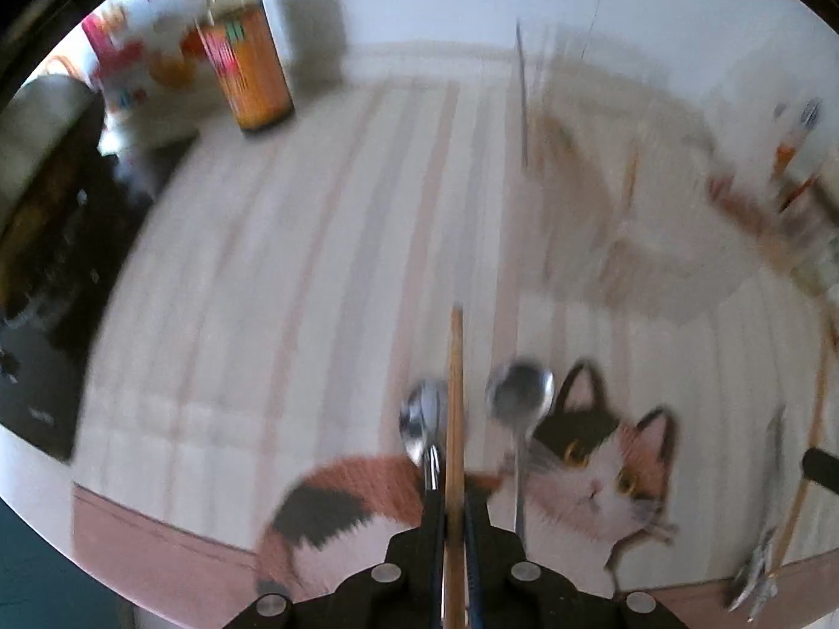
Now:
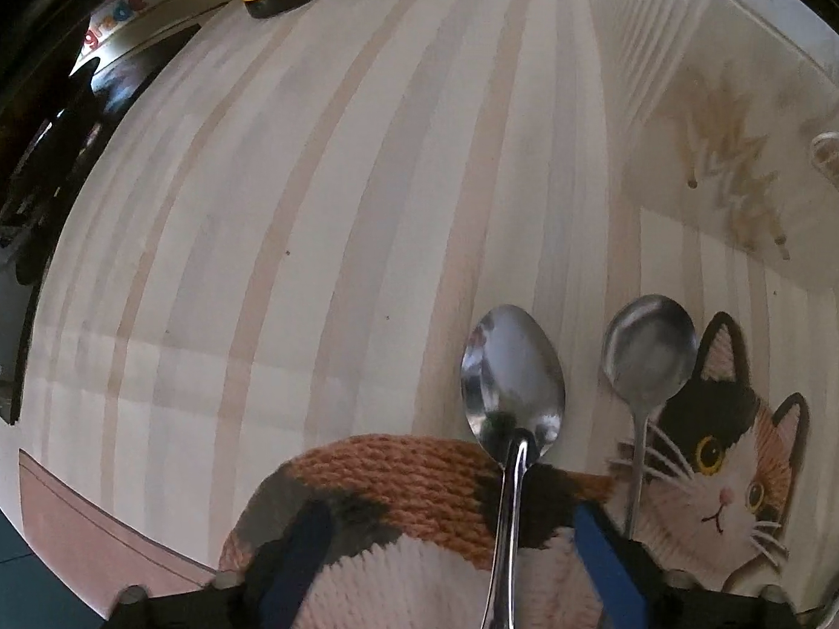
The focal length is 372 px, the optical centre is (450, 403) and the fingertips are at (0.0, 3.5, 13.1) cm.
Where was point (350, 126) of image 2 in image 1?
[329, 255]
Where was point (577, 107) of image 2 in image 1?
[479, 225]
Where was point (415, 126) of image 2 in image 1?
[370, 256]
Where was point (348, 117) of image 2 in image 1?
[327, 248]
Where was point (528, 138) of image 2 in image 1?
[443, 258]
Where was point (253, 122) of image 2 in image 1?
[261, 247]
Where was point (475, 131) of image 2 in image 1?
[409, 257]
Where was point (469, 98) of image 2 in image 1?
[405, 230]
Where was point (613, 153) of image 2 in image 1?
[504, 256]
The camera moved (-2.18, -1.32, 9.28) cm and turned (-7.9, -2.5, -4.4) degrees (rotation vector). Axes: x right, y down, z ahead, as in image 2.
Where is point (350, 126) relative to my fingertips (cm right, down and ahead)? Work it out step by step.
Match in image 1: (329, 255)
Lens distortion: too large to triangulate
Depth by eye ≈ 13.6 cm
Right of the camera ≈ -4.8 cm
Down from the camera ≈ -13.2 cm
From the fingertips = (right, down, depth) - fingertips = (-4.8, -13.2, 13.6) - (0.0, 3.5, 13.1) = (-4.8, -16.7, 0.5) cm
Between the fingers? no
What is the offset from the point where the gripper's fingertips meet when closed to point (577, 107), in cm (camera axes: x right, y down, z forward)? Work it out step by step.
Match in image 1: (479, 225)
Lens distortion: too large to triangulate
Depth by eye ≈ 13.8 cm
Right of the camera ≈ 6.5 cm
Down from the camera ≈ -15.3 cm
From the fingertips = (right, down, depth) - fingertips = (6.5, -15.3, 13.8) - (0.0, 3.5, 13.1) = (6.5, -18.8, 0.7) cm
Between the fingers? no
